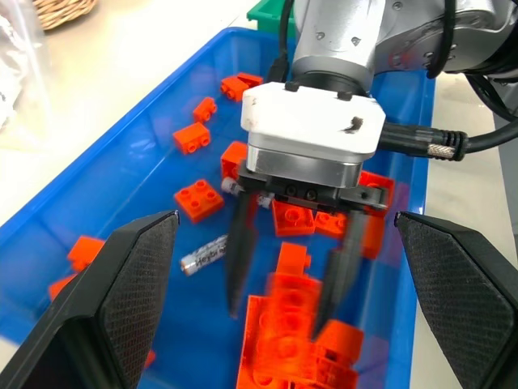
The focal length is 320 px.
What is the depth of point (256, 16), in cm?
34.6
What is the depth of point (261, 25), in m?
0.352
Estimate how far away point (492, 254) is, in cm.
7.0
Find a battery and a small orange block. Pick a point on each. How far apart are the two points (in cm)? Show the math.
Battery: at (209, 253), depth ≈ 23.1 cm
Small orange block: at (198, 198), depth ≈ 26.2 cm
Gap in the image plane ≈ 4.1 cm
Depth gap = 26.2 - 23.1 = 3.1 cm
Straight-line distance = √(gap in the image plane² + depth gap²) = √(4.1² + 3.1²) = 5.1 cm
